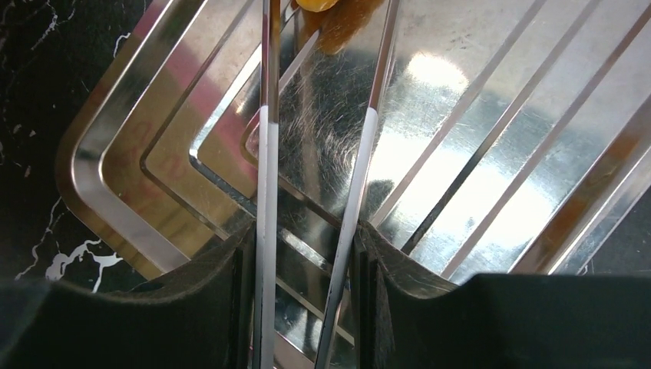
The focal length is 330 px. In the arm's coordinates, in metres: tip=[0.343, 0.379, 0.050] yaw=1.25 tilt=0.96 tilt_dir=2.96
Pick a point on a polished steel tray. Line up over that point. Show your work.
Polished steel tray: pixel (115, 207)
Going straight down, the gripper lands at: (319, 223)
Gap right in the image: about -0.119 m
Gap up in the image: about 0.009 m
Image right, in the arm's axes = (cos(yaw), sin(yaw)) = (cos(1.25), sin(1.25)) = (0.315, 0.949)
Image up, in the arm's axes = (-sin(yaw), cos(yaw)) = (-0.949, 0.315)
Move = gap right * image right + gap up * image up = -0.119 * (0.315, 0.949) + 0.009 * (-0.949, 0.315) = (-0.046, -0.110) m
New position = tip + move = (0.343, 0.379) + (-0.046, -0.110) = (0.297, 0.269) m
Length of the move = sqrt((-0.046)^2 + (-0.110)^2) = 0.119 m
Lined up before the move (within 0.02 m)? 0.119 >= 0.02, so no
